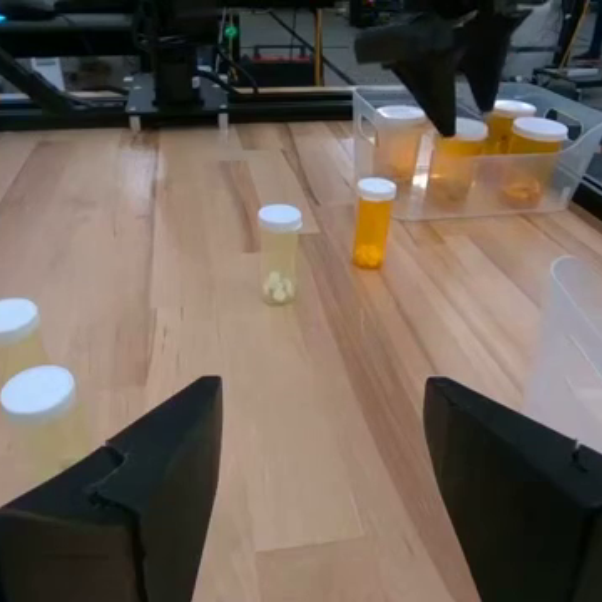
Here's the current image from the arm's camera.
The white cap at pixel 5,320 lies at roughly 244 mm from the camera.
The side-to-side move that centers the gripper on the white cap at pixel 5,320 is 135 mm to the left.
